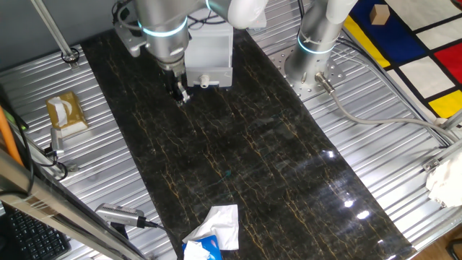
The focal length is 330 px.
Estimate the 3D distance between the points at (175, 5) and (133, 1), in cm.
7.5
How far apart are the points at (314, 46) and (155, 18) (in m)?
0.597
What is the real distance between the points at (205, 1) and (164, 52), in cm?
14.2
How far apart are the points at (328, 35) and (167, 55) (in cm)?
53.6
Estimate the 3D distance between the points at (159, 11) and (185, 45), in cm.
12.8
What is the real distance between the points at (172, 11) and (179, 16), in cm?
2.6
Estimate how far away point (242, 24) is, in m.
0.631
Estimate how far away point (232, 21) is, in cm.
62.5
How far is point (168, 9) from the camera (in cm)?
61.4
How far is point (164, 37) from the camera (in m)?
0.673
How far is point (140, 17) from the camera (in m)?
0.639
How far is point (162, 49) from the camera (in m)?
0.702
